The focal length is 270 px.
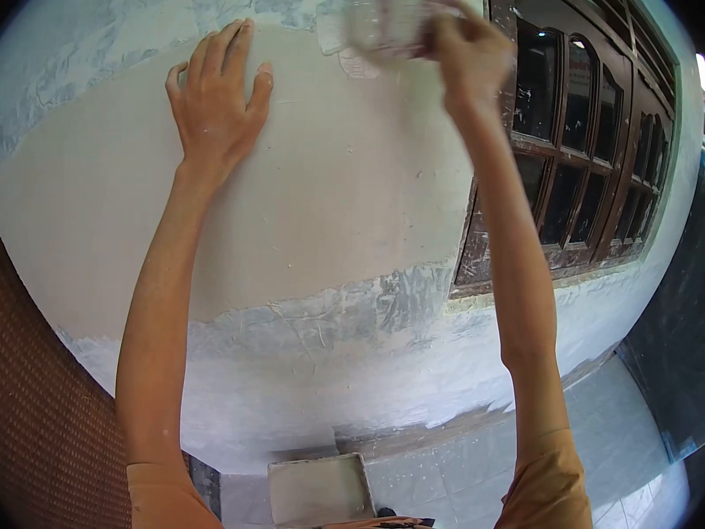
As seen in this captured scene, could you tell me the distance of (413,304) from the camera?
444 mm

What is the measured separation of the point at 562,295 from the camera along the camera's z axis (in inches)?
21.13

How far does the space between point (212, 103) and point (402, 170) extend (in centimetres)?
22.5

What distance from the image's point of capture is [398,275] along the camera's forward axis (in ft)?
1.325

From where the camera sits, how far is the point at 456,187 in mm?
336

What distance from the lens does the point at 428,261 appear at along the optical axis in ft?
1.313

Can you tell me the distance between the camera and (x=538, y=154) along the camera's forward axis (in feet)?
1.161

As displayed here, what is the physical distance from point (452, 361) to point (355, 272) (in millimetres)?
388

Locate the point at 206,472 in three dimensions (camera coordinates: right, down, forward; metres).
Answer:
(-0.841, 1.205, 1.048)

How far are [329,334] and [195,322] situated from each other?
23.3 cm

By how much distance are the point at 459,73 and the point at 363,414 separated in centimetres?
81.5

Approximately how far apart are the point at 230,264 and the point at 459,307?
0.411m

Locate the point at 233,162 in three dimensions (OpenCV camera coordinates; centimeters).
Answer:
(-11.1, -9.6, 22.4)

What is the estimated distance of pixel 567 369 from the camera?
97.8 centimetres

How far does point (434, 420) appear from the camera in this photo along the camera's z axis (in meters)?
0.872

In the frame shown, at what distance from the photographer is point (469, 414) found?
943mm

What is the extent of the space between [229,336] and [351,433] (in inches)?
24.24

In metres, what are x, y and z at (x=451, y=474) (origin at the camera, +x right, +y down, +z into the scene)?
(0.531, 1.102, 1.035)
